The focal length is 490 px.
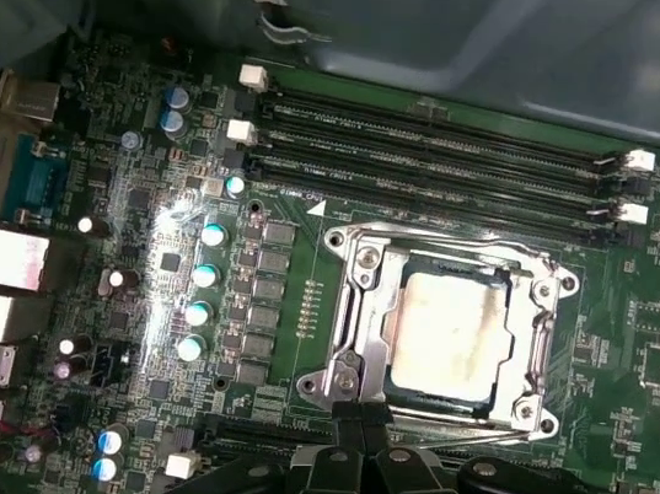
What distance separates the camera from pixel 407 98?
193 mm

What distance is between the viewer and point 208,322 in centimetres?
18.2

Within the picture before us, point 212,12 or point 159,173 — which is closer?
point 212,12

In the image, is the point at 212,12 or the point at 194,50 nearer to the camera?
the point at 212,12

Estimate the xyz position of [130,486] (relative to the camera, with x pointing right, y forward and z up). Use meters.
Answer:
(-0.072, 0.177, -0.087)

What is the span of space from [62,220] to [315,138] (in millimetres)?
99

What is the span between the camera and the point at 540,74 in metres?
0.164

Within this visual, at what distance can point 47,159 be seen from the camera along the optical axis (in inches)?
6.94

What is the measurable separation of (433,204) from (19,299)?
0.147 metres

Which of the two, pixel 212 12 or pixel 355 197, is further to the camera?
pixel 355 197

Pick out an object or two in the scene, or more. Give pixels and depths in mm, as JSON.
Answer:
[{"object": "cpu", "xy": [449, 333], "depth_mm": 182}]

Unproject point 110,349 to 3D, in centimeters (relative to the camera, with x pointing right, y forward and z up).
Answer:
(-7.6, 16.8, -3.5)

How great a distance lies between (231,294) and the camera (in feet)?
0.601

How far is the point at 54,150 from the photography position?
177mm

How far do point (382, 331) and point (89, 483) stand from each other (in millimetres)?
120

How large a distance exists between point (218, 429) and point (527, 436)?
118mm

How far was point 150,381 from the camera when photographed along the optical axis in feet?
0.590

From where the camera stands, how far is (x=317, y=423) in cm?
18.4
